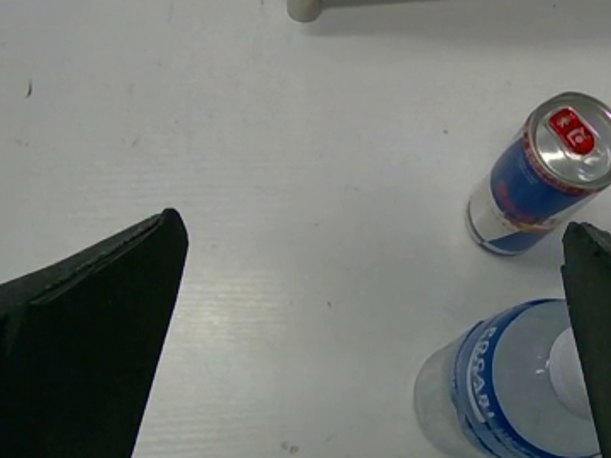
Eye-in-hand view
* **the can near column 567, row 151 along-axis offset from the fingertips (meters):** 0.13
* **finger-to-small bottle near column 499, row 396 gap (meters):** 0.13
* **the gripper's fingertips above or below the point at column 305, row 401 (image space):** above
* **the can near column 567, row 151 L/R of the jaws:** right
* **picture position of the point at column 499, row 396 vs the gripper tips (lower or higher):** lower
